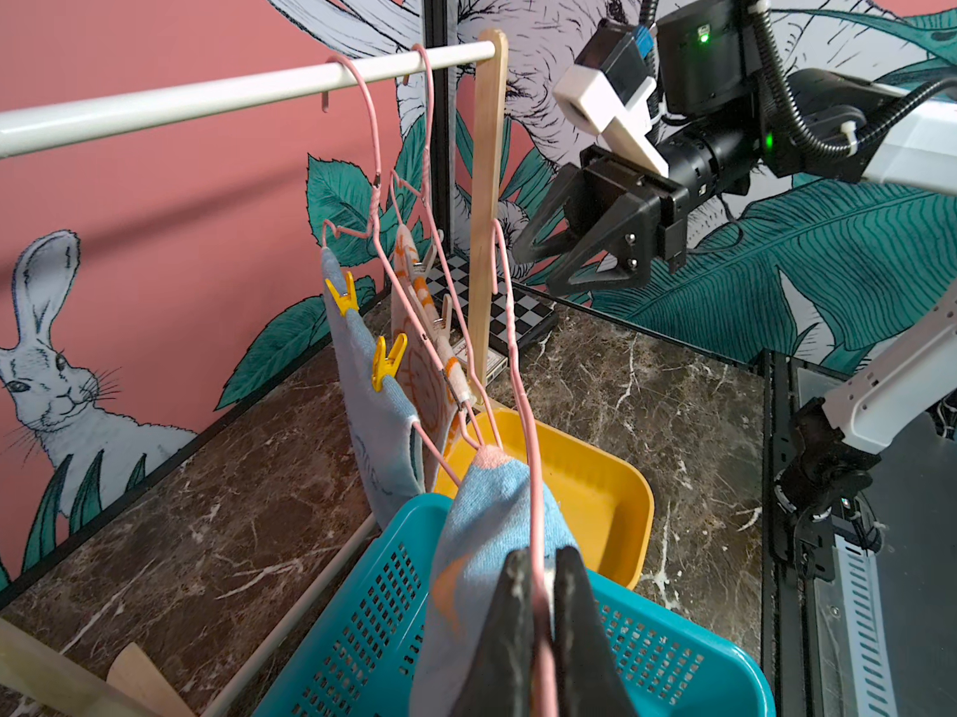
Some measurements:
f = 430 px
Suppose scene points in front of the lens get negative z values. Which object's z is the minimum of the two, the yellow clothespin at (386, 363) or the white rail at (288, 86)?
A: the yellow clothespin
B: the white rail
A

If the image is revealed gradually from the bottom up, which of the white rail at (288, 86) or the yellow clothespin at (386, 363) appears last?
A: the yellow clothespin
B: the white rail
B

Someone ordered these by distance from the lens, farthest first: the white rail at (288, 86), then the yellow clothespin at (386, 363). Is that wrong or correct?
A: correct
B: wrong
B

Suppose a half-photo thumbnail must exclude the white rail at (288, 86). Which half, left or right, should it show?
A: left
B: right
B

